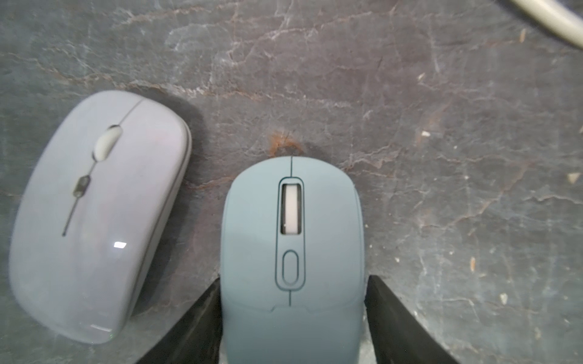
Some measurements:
Bucketing x into two bins where bin 0 is the left half, which does the lilac mouse at (97, 214) fall in, column 0 or column 1?
A. column 0
B. column 1
=> A
Were the lilac mouse at (97, 214) dragged directly away from the gripper, would it drift right or left in this view?
A. left
B. right
=> A
